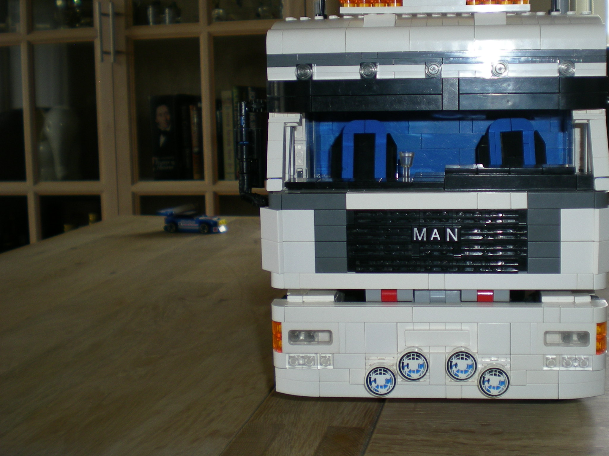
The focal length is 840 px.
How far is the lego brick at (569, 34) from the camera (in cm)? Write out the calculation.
Opposite edges: (540, 36), (605, 35)
Actual span ≈ 3.2 cm
Span in pixels = sqrt((605 - 540)^2 + (36 - 35)^2) = 65 px
Distance = focal length * actual span / span in pixels = 840 * 3.2 / 65 = 41.4 cm
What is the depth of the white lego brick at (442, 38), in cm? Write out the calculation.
Opposite edges: (409, 39), (474, 37)
Actual span ≈ 3.2 cm
Span in pixels = sqrt((474 - 409)^2 + (39 - 37)^2) = 65 px
Distance = focal length * actual span / span in pixels = 840 * 3.2 / 65 = 41.4 cm
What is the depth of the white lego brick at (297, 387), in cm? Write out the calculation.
Opposite edges: (275, 385), (319, 389)
Actual span ≈ 2.2 cm
Span in pixels = sqrt((319 - 275)^2 + (389 - 385)^2) = 44 px
Distance = focal length * actual span / span in pixels = 840 * 2.2 / 44 = 42.0 cm
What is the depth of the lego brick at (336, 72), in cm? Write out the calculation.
Opposite edges: (313, 73), (359, 72)
Actual span ≈ 2.3 cm
Span in pixels = sqrt((359 - 313)^2 + (73 - 72)^2) = 46 px
Distance = focal length * actual span / span in pixels = 840 * 2.3 / 46 = 42.0 cm
